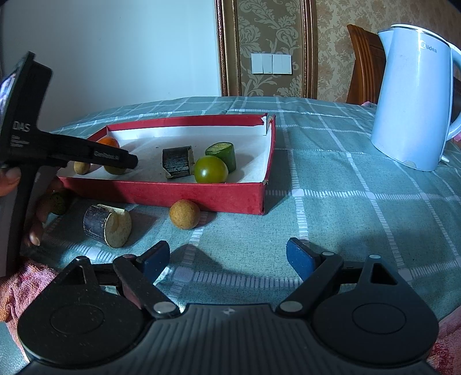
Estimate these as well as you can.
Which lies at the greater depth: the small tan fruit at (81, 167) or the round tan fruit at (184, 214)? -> My answer is the small tan fruit.
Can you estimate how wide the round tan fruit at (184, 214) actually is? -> About 2.6 cm, judging by the image.
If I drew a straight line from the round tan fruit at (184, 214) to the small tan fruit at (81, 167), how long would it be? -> They're about 21.1 cm apart.
